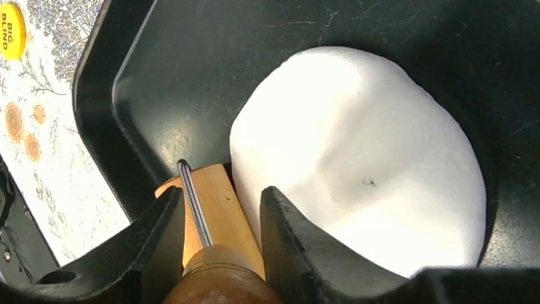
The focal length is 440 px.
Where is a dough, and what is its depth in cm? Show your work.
Location: (345, 137)
Edges: (232, 130), (483, 186)
Apparent size = sqrt((483 - 232)^2 + (186 - 130)^2) = 257 px
Physical size: about 11.5 cm
Distance = focal length * physical size / apparent size = 440 * 11.5 / 257 = 19.7 cm
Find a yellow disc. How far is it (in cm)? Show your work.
Location: (9, 16)
Edges: (10, 3), (10, 59)
Apparent size = 59 - 3 = 56 px
Physical size: about 5.0 cm
Distance = focal length * physical size / apparent size = 440 * 5.0 / 56 = 39.3 cm
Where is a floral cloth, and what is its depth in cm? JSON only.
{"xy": [18, 90], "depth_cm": 40.7}
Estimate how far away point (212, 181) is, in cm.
23.2
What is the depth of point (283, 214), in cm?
11.1
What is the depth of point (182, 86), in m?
0.26
